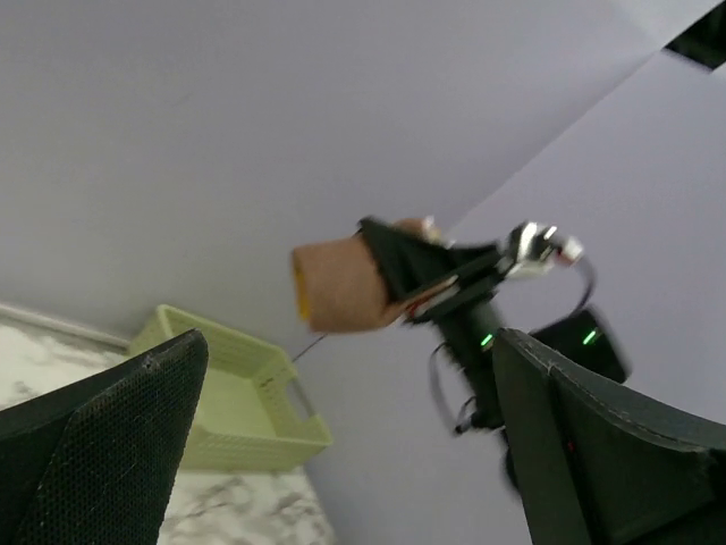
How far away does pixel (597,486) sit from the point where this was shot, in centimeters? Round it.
about 8 cm
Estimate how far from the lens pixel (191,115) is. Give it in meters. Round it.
about 0.51 m
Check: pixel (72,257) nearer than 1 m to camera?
yes
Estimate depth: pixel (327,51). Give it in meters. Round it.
about 0.52 m
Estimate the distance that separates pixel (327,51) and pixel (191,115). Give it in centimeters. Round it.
about 16 cm
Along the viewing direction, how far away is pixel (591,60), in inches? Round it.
about 29 in
